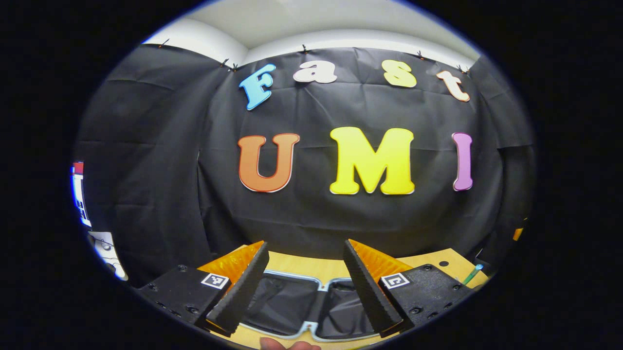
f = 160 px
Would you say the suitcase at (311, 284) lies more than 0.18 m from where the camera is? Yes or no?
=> yes
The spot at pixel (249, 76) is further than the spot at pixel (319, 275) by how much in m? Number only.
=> 0.249
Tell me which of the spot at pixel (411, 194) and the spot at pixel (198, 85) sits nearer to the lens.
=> spot at pixel (411, 194)
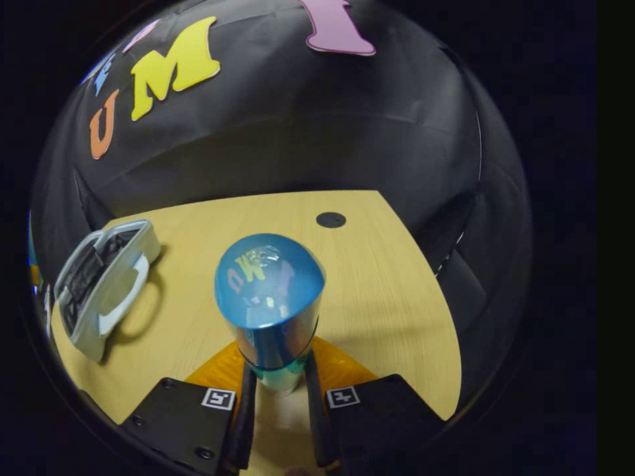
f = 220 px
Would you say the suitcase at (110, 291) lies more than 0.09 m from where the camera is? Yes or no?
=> yes
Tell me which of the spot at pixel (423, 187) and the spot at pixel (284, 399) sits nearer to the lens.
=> spot at pixel (284, 399)
